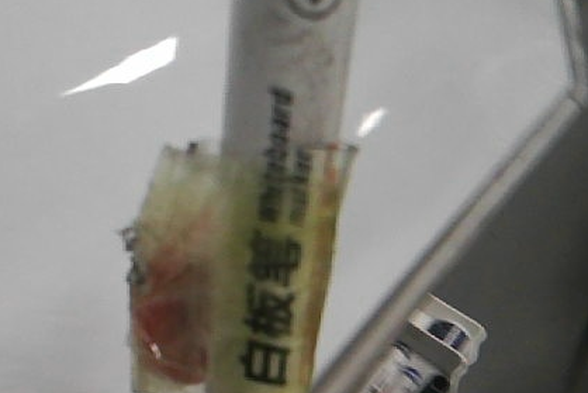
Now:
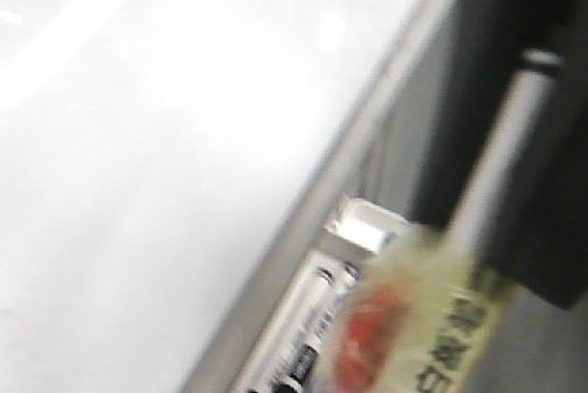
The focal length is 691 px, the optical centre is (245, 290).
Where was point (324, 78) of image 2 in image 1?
[445, 170]
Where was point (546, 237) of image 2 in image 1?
moved
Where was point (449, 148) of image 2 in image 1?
moved
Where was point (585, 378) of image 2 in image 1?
out of view
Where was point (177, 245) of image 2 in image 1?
hidden
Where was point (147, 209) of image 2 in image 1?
hidden
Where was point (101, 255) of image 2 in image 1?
hidden
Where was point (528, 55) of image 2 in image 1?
out of view
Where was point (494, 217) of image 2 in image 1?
moved
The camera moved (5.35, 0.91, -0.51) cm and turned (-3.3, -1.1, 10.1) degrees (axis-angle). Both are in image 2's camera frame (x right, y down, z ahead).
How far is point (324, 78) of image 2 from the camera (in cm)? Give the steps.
Same point in image 1: (445, 170)
Lens distortion: small
Without the rotation = (445, 170) rotated by (3.3, 1.1, -10.1) degrees = (434, 93)
Shift in x = 434 - 324 = 110 px
Pixels from centre = 434 - 245 = 189 px
Depth = (focal length * move right - pixels from centre * move ahead) / shift = (691 * 5.35 - 189 * (-0.51)) / 110 = (3696.85 - (-96.39)) / 110 = 3793.24 / 110 = 34.5 cm
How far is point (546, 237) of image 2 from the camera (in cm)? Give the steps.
Same point in image 1: it moved, so can't triangulate
Depth by eye ≈ 12.6 cm
